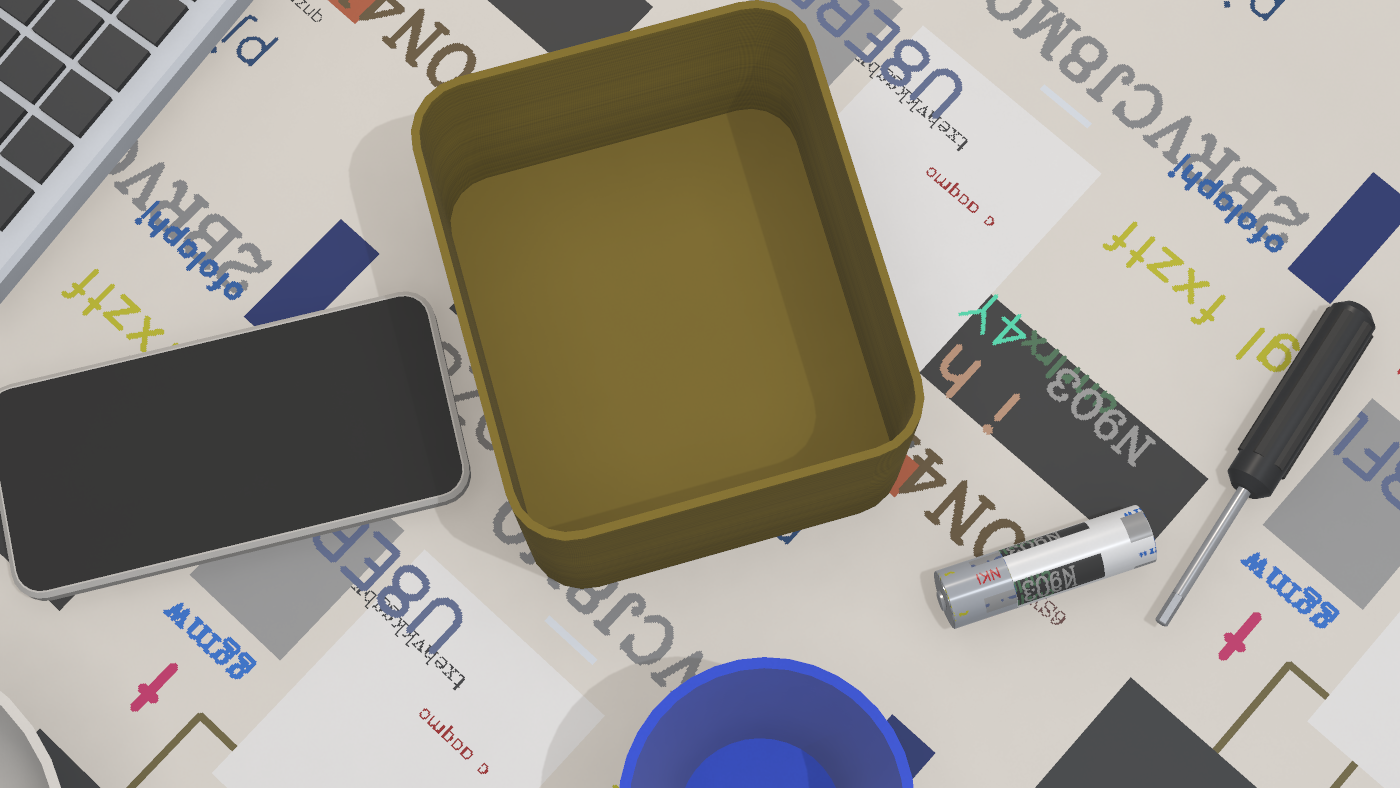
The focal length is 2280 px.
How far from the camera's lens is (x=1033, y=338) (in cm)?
71.6

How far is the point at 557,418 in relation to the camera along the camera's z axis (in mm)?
708

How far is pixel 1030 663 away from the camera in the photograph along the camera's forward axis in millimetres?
692

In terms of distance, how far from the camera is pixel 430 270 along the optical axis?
722mm

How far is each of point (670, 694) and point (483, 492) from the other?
0.12 m

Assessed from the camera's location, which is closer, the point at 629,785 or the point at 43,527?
the point at 629,785

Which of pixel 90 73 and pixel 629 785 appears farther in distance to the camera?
pixel 90 73

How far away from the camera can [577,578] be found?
0.68 m

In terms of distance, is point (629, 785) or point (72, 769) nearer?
point (629, 785)

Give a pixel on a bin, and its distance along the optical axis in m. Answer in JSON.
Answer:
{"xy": [669, 292], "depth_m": 0.717}

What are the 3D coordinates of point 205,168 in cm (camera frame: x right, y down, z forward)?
(-15.8, -7.2, 73.1)

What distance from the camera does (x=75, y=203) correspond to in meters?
0.72

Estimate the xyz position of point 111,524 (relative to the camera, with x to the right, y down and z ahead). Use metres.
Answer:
(-0.179, 0.040, 0.695)

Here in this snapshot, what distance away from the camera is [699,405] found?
70.8 cm

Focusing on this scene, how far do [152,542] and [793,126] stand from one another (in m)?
0.24

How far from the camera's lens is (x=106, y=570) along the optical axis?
0.69 metres

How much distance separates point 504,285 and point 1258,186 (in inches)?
9.52

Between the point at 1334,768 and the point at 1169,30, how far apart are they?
240 millimetres

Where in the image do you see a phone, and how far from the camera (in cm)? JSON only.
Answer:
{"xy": [227, 446], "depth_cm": 70.1}
